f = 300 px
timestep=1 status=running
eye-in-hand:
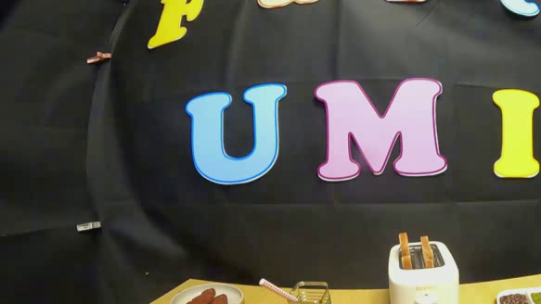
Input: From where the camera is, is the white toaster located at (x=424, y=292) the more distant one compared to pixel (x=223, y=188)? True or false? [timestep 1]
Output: False
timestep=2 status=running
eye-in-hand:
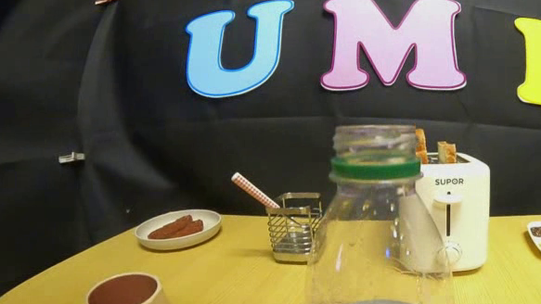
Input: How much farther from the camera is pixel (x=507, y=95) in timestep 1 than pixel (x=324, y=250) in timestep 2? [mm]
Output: 571 mm
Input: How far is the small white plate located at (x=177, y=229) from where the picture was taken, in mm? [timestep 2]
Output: 656 mm
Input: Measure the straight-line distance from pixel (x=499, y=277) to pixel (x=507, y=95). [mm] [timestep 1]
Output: 655 mm
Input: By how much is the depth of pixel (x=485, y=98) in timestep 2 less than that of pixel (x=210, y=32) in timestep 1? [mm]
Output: 419 mm
